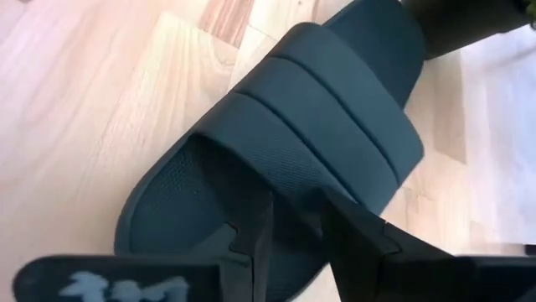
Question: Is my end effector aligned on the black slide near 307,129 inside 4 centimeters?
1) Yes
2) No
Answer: 1

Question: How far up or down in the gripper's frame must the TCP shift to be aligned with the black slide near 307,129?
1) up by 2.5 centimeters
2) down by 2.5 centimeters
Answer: 1

